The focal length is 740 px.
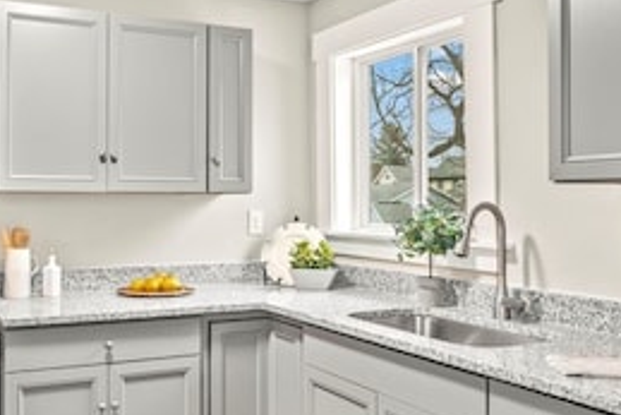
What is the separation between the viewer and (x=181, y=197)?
3.57 meters

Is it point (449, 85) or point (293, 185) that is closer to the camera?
point (449, 85)

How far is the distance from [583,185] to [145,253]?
1934 mm

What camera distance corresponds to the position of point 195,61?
10.7 feet

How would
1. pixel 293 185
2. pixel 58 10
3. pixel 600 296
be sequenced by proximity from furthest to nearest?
pixel 293 185 → pixel 58 10 → pixel 600 296

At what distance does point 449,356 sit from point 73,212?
1945mm

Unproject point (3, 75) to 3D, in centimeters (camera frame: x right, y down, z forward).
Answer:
(-122, -53, 284)

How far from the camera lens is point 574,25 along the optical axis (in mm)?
2151

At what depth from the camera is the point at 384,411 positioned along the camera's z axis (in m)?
2.31

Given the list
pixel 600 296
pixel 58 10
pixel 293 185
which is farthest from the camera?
pixel 293 185

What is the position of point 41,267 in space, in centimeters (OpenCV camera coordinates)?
(-119, 27, 317)

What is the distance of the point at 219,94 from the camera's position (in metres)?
3.34

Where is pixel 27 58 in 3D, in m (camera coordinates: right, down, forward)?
(-1.15, -0.60, 2.90)

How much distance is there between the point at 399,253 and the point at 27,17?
5.93ft

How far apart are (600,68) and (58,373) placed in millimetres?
1981

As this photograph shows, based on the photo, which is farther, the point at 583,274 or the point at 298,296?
the point at 298,296

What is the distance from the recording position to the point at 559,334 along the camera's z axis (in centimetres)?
245

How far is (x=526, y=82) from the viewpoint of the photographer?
2745mm

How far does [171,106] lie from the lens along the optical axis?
3218 mm

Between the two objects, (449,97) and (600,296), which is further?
(449,97)

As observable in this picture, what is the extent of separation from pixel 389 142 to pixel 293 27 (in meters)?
0.86

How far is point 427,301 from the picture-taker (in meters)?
2.91

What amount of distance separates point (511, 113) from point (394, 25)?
0.75 meters
